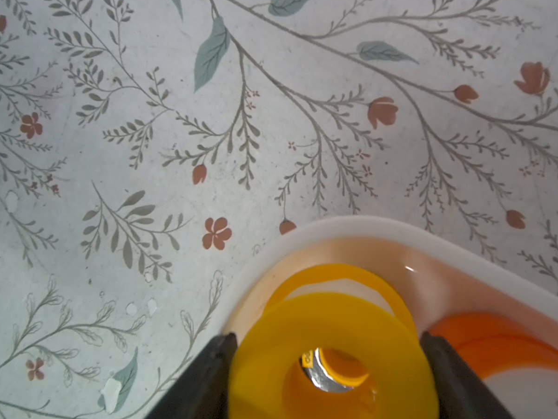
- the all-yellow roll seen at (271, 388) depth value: 8.4 cm
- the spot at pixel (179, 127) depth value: 18.3 cm
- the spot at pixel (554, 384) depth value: 9.2 cm
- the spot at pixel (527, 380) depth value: 9.4 cm
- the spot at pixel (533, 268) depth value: 13.4 cm
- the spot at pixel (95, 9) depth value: 19.5 cm
